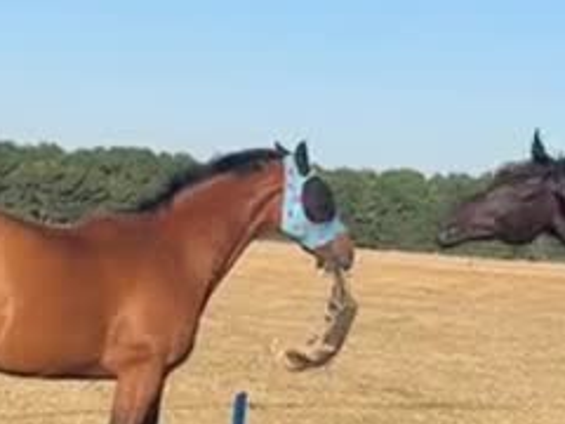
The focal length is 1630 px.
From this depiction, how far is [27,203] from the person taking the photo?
2264 inches

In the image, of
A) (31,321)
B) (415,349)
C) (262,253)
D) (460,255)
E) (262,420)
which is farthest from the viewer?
(460,255)

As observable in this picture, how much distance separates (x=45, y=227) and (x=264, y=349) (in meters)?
12.9

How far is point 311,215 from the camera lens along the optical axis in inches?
368

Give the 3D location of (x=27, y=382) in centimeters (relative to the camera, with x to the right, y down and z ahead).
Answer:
(-250, 167, 1600)

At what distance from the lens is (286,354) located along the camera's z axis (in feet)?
31.2

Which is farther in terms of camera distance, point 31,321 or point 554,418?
point 554,418

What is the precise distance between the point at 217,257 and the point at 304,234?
56 cm

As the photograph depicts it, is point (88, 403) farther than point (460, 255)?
No

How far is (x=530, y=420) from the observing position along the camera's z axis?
15724mm

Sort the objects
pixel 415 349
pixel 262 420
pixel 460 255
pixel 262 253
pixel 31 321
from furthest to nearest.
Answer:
pixel 460 255, pixel 262 253, pixel 415 349, pixel 262 420, pixel 31 321

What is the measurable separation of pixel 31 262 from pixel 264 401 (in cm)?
763

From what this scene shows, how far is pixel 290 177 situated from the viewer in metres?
9.35

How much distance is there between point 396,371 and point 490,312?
1480 centimetres

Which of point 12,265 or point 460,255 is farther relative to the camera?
point 460,255

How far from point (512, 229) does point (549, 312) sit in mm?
27301

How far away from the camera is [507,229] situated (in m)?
9.58

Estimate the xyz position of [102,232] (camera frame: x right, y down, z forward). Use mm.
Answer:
(-995, 111, 9029)

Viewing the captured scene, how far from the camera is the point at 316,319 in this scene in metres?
27.9

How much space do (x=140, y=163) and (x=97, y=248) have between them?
53.0m

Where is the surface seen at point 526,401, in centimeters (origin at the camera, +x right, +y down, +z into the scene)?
(262, 204, 1747)

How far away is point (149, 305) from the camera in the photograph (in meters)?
8.79

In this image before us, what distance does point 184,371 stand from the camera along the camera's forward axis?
721 inches
